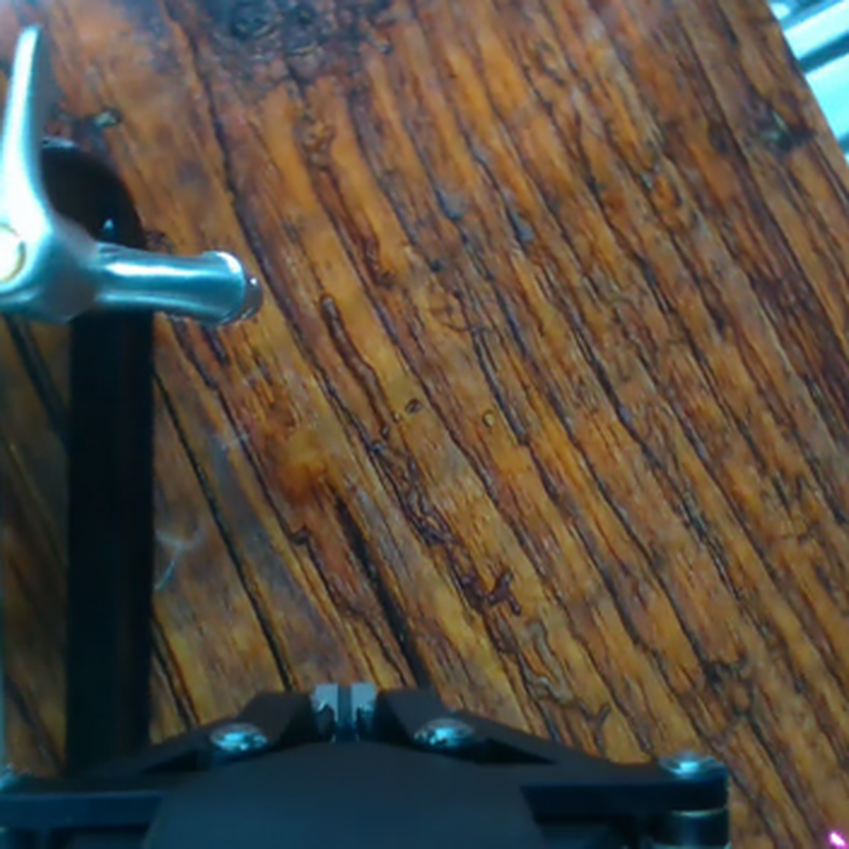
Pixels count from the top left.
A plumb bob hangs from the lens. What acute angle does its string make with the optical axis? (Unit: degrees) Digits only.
9
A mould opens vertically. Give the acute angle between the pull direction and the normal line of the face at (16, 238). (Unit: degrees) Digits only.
11
